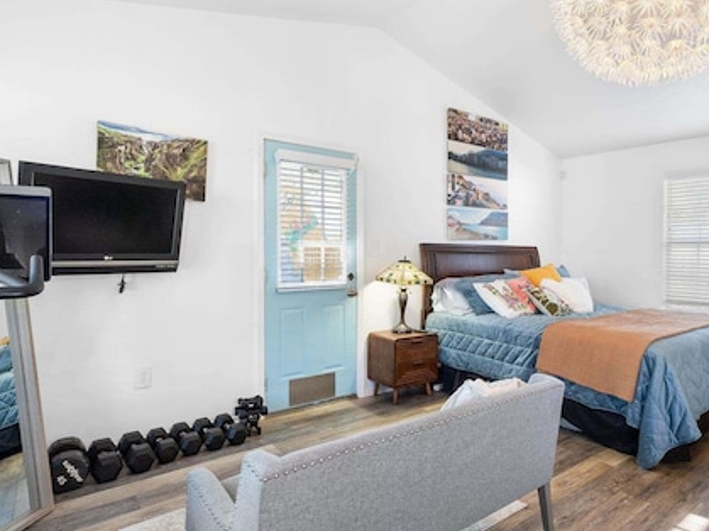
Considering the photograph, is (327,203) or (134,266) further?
(327,203)

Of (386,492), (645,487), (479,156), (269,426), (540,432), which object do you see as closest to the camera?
(386,492)

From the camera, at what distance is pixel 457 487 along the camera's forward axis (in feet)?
4.98

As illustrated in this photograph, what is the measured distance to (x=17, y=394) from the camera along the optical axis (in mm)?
2343

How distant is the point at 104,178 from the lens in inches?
105

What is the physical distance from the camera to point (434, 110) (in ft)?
14.5

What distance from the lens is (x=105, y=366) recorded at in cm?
300

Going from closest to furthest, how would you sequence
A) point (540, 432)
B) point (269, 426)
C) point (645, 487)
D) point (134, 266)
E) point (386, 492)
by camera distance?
point (386, 492), point (540, 432), point (645, 487), point (134, 266), point (269, 426)

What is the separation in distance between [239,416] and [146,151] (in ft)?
5.96

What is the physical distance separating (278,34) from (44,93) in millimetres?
1579

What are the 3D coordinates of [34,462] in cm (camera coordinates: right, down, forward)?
(-148, 92, 239)

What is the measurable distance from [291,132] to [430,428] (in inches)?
109

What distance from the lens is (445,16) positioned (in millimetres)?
3596

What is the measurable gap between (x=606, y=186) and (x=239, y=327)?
13.8 feet

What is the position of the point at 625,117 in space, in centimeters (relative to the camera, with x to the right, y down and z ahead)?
(258, -141, 421)

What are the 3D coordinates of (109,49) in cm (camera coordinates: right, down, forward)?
(-145, -130, 293)

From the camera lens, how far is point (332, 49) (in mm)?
3788

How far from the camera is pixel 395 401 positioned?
385cm

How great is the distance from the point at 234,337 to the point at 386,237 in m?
1.53

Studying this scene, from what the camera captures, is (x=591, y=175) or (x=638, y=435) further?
(x=591, y=175)

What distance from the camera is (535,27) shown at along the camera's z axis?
3.39 meters

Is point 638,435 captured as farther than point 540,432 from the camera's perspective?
Yes

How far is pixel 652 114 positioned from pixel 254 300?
385 centimetres
